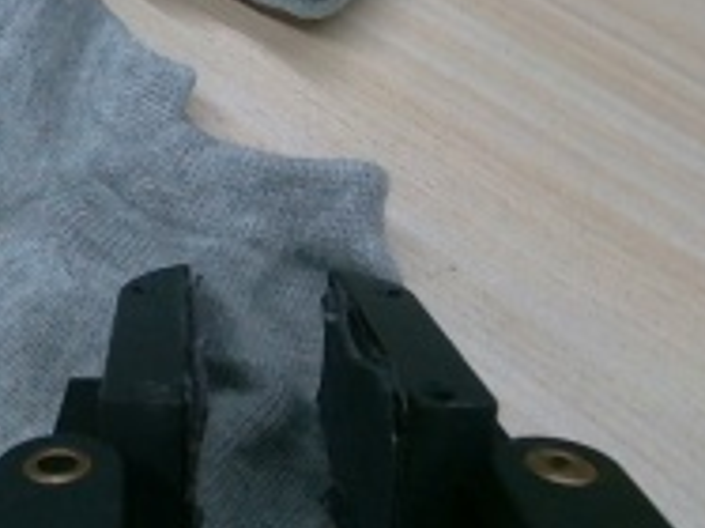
Prompt: What's the range from the camera to the spot at (348, 96)?
[1] 352 millimeters
[2] 226 millimeters
[3] 145 millimeters
[4] 548 millimeters
Response: 3

Prompt: What's the range from the camera to the spot at (495, 186)?
[1] 139 millimeters
[2] 94 millimeters
[3] 308 millimeters
[4] 207 millimeters
Response: 1

Prompt: What's the range from the camera to the spot at (314, 416)?
[1] 362 millimeters
[2] 186 millimeters
[3] 49 millimeters
[4] 96 millimeters
Response: 4

Prompt: What's the range from the camera to the spot at (231, 280)?
[1] 275 millimeters
[2] 454 millimeters
[3] 166 millimeters
[4] 101 millimeters
Response: 4

Prompt: What's the range from the camera to the spot at (544, 103)?
[1] 617 millimeters
[2] 304 millimeters
[3] 150 millimeters
Response: 3

